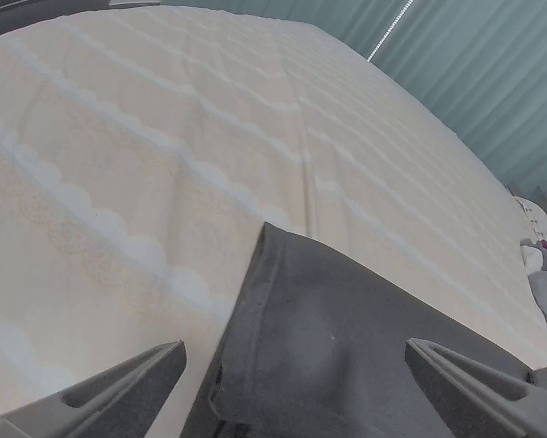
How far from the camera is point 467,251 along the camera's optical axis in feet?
0.974

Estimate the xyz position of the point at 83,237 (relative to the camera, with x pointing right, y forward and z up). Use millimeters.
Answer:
(-102, 113, -9)

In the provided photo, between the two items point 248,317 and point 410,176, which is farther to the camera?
point 410,176

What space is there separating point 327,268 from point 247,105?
19.4cm

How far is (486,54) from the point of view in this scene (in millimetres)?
891

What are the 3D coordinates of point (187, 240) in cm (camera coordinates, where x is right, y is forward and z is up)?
(-5.1, 13.9, -1.3)

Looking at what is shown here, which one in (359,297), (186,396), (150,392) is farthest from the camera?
(359,297)

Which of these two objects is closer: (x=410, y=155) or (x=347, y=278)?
(x=347, y=278)

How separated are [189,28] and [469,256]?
578mm

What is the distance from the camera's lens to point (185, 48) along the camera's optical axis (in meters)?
0.286

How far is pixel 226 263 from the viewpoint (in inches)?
5.58

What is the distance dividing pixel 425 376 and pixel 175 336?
0.364 feet

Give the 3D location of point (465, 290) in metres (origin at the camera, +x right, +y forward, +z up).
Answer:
(0.238, 0.239, -0.088)

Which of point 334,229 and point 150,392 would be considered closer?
point 150,392

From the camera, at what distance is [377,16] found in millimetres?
1057

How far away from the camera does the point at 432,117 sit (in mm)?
844

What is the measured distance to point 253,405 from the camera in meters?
0.098

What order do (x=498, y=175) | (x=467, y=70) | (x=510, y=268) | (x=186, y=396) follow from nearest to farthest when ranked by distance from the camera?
(x=186, y=396)
(x=510, y=268)
(x=467, y=70)
(x=498, y=175)

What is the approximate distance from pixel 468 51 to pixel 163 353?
5.660ft

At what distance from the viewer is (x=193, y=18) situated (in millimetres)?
379

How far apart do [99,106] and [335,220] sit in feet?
0.730

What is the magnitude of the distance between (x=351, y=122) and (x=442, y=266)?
244 mm

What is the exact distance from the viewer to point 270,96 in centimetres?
28.8
